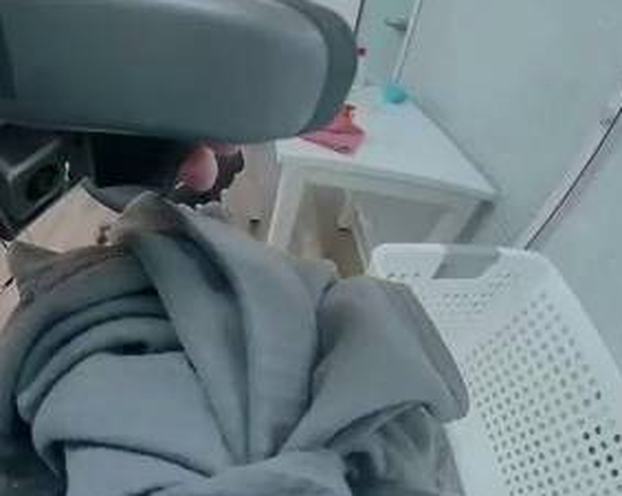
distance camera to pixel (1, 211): 3.9 inches
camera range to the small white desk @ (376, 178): 33.8 inches
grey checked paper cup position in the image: not in frame
